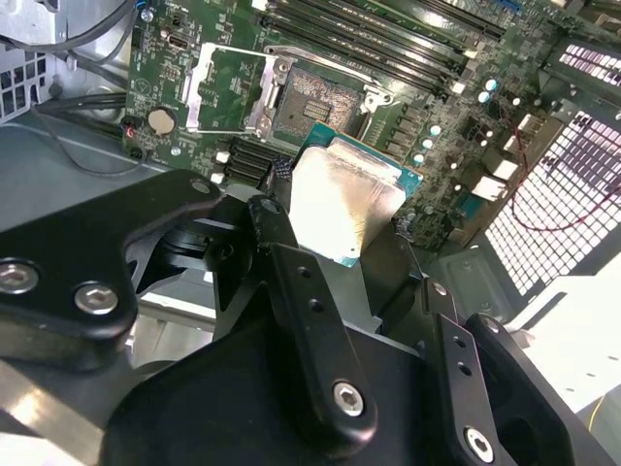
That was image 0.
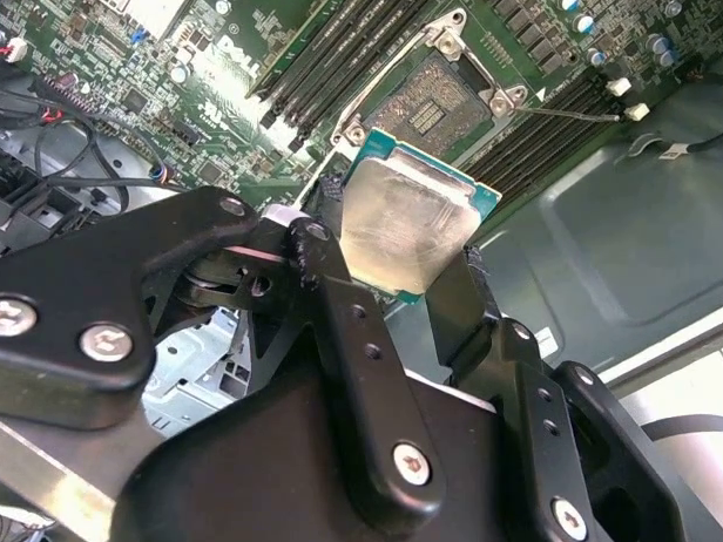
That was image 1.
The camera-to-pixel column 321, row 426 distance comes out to 71 millimetres.
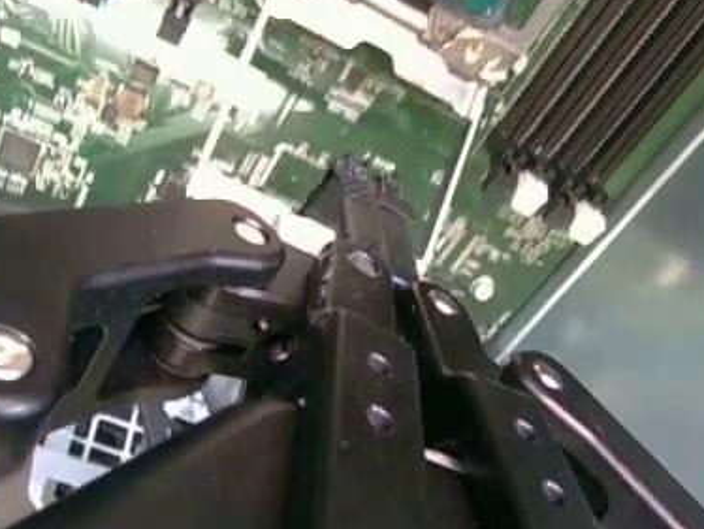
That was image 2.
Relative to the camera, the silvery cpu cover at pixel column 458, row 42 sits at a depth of 191 millimetres.
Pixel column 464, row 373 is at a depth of 106 millimetres.
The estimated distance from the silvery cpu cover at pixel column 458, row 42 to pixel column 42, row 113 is 113 millimetres.
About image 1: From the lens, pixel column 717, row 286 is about 186 millimetres away.
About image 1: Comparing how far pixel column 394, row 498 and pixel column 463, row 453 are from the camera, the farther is pixel column 463, row 453.
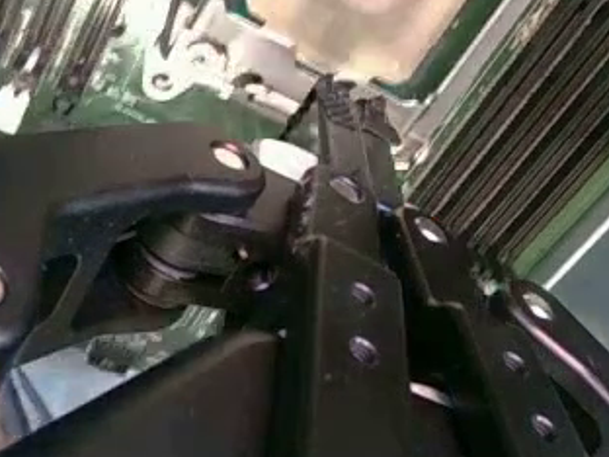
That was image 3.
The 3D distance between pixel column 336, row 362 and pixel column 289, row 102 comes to 113 millimetres.
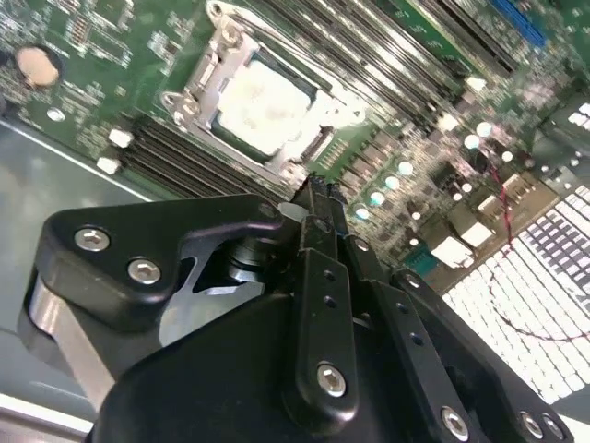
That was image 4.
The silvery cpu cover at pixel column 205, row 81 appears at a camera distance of 199 millimetres.
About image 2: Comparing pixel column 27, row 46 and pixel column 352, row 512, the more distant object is pixel column 27, row 46.
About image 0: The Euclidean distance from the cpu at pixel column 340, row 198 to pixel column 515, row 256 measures 199 millimetres.
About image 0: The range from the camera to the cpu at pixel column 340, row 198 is 140 millimetres.
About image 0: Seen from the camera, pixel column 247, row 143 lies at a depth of 316 millimetres.
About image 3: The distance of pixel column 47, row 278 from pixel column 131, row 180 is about 16 millimetres.
